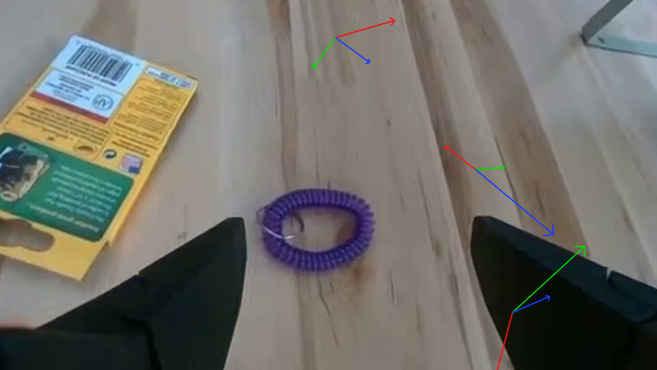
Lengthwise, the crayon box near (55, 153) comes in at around 4.5 inches.
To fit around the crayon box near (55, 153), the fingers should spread 2.9 inches.
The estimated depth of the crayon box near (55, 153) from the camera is 7.9 inches.
